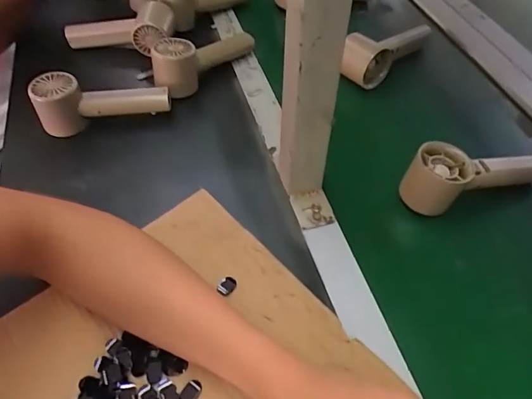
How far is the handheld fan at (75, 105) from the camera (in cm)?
56.3
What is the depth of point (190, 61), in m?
0.572
